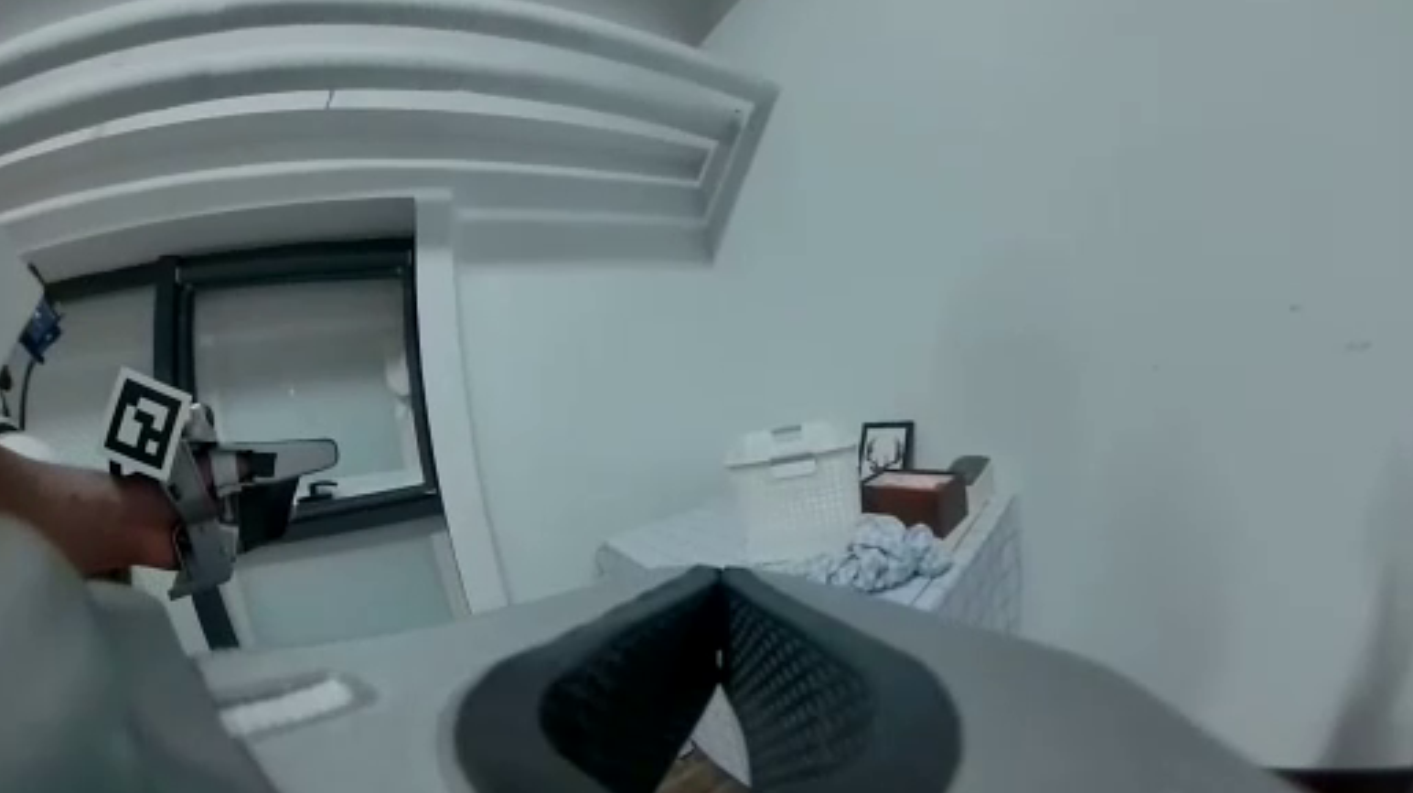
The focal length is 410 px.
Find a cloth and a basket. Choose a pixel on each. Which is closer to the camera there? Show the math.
Cloth: at (887, 552), depth ≈ 61.3 cm
Basket: at (794, 478), depth ≈ 75.4 cm
Depths: 61.3 < 75.4
Closer: cloth
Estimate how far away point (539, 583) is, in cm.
113.5
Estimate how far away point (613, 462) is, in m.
1.336
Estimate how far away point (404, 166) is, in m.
1.038
